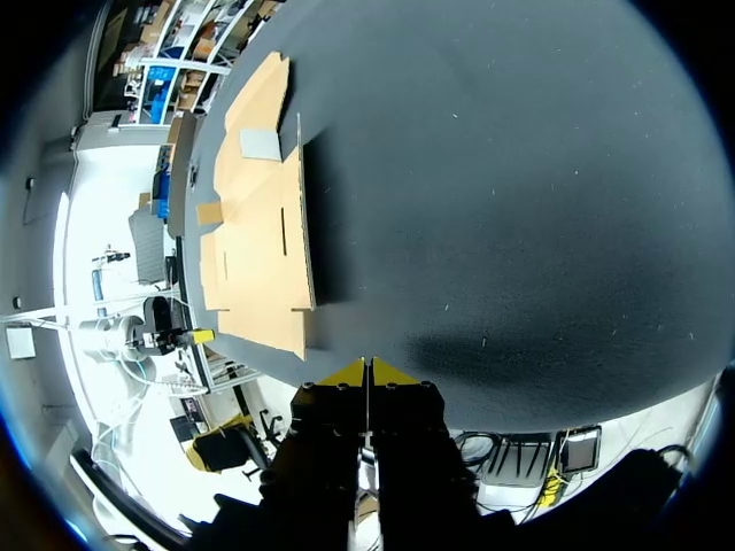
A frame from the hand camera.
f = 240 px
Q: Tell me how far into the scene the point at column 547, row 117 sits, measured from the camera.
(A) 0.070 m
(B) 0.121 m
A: A
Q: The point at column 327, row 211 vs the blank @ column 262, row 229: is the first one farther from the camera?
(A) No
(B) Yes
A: A
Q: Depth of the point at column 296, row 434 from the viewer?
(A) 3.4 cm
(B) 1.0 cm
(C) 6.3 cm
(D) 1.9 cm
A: C
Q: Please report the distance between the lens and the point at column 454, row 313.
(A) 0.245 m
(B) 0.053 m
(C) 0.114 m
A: C
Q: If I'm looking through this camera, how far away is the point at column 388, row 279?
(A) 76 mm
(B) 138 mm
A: B
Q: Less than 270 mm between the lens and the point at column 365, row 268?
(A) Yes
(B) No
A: A
